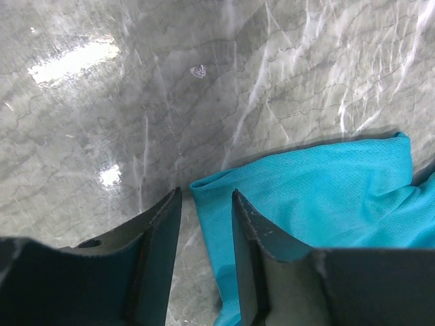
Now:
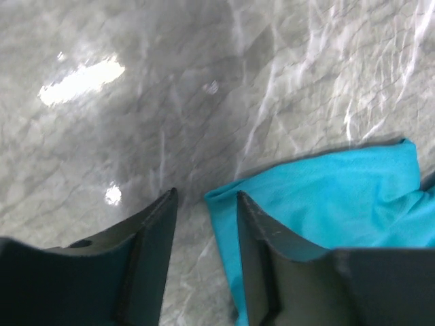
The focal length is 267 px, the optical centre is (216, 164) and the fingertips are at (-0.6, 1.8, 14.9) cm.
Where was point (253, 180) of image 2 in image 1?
[241, 170]
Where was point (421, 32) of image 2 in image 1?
[423, 20]
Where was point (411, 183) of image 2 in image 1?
[403, 177]
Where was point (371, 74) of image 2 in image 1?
[369, 63]
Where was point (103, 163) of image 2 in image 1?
[83, 148]
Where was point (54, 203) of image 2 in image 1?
[31, 189]
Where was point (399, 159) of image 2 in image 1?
[393, 153]
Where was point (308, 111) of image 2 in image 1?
[302, 100]
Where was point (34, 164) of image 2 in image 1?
[8, 147]
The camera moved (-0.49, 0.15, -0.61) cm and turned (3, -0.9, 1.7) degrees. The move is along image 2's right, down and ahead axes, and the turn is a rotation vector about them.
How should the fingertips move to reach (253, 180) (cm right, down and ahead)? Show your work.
Match in image 1: (241, 170)
Lens distortion: small
With the camera's turn undone = (241, 170) rotated by (-3, 0.9, -1.7) degrees = (246, 183)
Parallax in x = 246 - 253 = -7 px, too small to triangulate
Depth ≈ 15.7 cm
Right of the camera = (x - centre x) × depth / focal length = (253 - 216) × 15.7 / 267 = 2.2 cm
Down from the camera = (y - centre y) × depth / focal length = (180 - 164) × 15.7 / 267 = 0.9 cm
Offset = (right, down, depth) - fingertips = (2.2, 0.9, 15.7) - (-0.6, 1.8, 14.9) = (2.8, -0.9, 0.8) cm
Between the fingers? maybe
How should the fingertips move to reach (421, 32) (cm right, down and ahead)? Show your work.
Match in image 1: (423, 20)
Lens distortion: small
With the camera's turn undone = (423, 20) rotated by (-3, 0.9, -1.7) degrees = (420, 30)
Parallax in y = 30 - 32 = -2 px, too small to triangulate
Depth ≈ 15.1 cm
Right of the camera ≈ 11.7 cm
Down from the camera ≈ -7.6 cm
Offset = (right, down, depth) - fingertips = (11.7, -7.6, 15.1) - (-0.6, 1.8, 14.9) = (12.3, -9.4, 0.2) cm
Between the fingers? no
